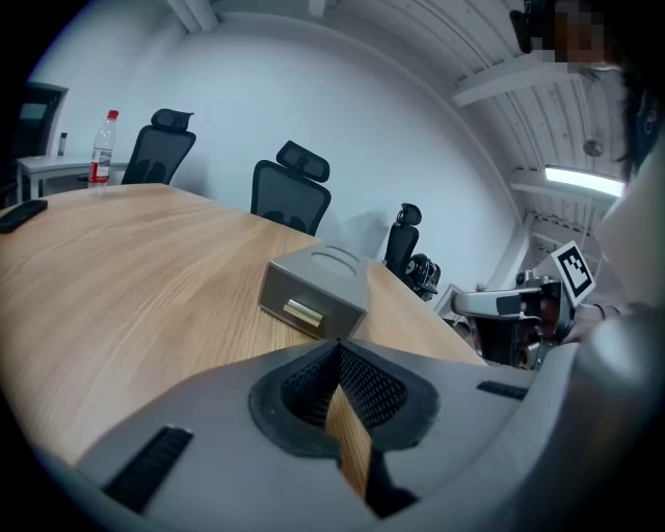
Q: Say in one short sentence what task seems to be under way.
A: A gripper seems to be approaching a small grey box with a handle, perhaps to open it.
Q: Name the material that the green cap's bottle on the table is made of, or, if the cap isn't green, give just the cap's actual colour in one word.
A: Red
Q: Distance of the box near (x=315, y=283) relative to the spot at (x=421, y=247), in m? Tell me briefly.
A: Around 1.942 m.
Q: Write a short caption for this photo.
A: Gripper facing a small grey box on a wooden table
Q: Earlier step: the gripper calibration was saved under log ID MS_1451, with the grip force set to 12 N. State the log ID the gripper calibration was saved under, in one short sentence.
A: The gripper calibration was saved under log ID MS_1451.
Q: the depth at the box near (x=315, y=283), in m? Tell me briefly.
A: 0.164 m or so.
